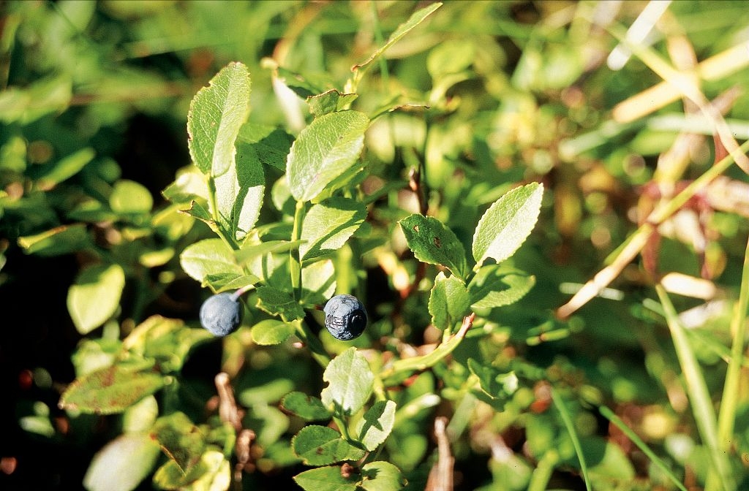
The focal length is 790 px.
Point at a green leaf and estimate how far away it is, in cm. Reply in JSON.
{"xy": [219, 119], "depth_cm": 13.5}
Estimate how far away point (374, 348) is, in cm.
18.2
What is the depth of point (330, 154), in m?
0.130
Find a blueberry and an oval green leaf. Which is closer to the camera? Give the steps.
Blueberry: pixel (345, 316), depth ≈ 13.4 cm
Oval green leaf: pixel (110, 390), depth ≈ 15.6 cm
Compare the depths: 13.4 < 15.6
Closer to the camera: blueberry
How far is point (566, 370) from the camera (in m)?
0.191
